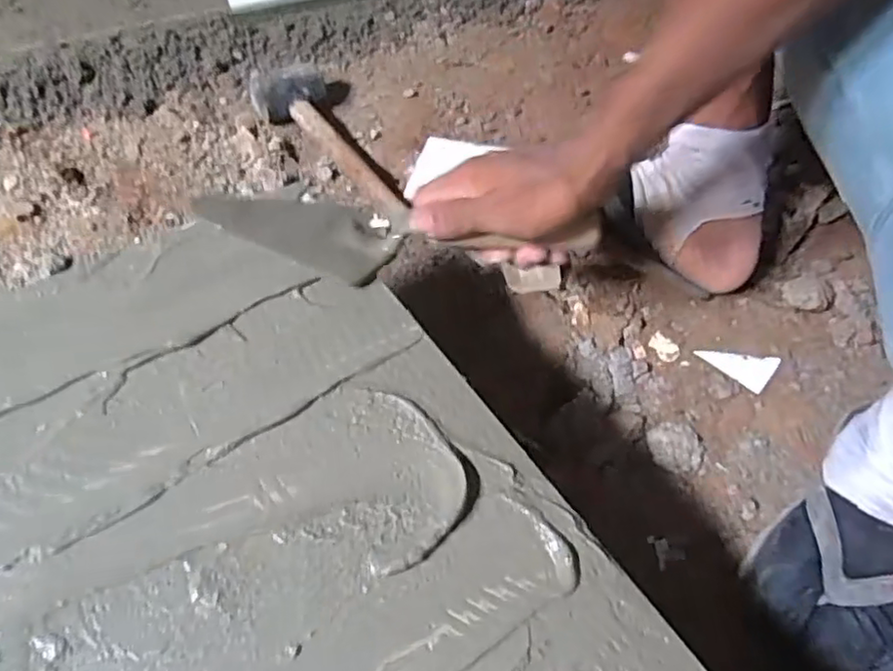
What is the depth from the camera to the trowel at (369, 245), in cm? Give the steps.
Opposite edges: (193, 213), (601, 235)
Real size across the line of sight ≈ 29.3 cm
Apparent size = √((601 − 193)² + (235 − 213)²) = 409 px
Focal length ≈ 640 px
Depth = focal length × real size ÷ apparent size = 640 × 29.3 ÷ 409 = 45.8 cm
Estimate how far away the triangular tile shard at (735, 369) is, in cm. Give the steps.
Opposite edges: (693, 352), (781, 361)
Real size across the line of sight ≈ 8.2 cm
Apparent size = √((781 − 693)² + (361 − 352)²) = 88 px
Depth = focal length × real size ÷ apparent size = 640 × 8.2 ÷ 88 = 59.6 cm
